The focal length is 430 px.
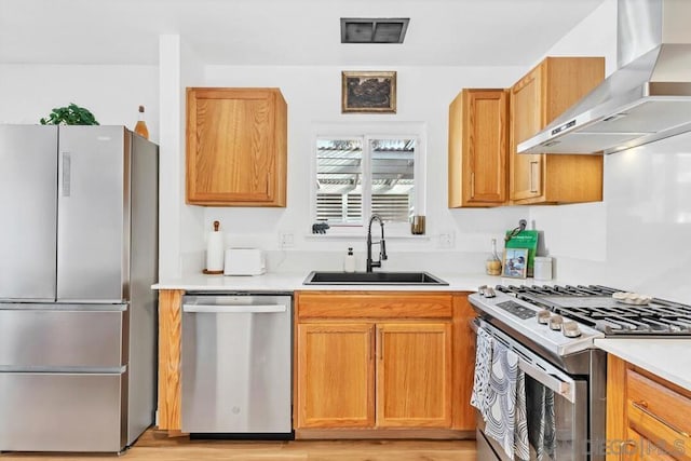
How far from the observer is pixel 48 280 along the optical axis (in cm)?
229

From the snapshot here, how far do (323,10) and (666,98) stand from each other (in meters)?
1.74

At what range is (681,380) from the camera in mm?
1064

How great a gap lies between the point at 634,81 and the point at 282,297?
1.86 m

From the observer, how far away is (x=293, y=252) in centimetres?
315

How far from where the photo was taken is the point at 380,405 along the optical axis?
2428mm

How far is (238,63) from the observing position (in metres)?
3.12

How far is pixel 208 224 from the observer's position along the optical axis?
124 inches

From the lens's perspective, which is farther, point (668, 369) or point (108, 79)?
point (108, 79)

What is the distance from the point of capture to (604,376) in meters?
1.41

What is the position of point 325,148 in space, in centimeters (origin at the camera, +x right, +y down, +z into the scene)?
(-15, -61, 322)

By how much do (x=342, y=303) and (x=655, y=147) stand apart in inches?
66.9

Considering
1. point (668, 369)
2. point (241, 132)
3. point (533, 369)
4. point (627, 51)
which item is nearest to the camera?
point (668, 369)

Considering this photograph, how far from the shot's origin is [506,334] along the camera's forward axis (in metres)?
1.90

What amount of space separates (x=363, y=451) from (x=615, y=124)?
202 centimetres

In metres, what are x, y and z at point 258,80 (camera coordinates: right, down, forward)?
(-0.63, -1.09, 3.16)

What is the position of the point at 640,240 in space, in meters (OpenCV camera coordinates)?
(1.40, 0.05, 2.06)

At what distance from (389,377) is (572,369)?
1.18 metres

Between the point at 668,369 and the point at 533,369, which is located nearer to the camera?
the point at 668,369

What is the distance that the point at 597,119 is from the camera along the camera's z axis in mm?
1520

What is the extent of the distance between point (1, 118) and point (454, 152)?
327 centimetres

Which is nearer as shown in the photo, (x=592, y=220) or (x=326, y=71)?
(x=592, y=220)

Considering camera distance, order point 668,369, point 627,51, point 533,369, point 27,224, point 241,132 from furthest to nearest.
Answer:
point 241,132 → point 27,224 → point 627,51 → point 533,369 → point 668,369
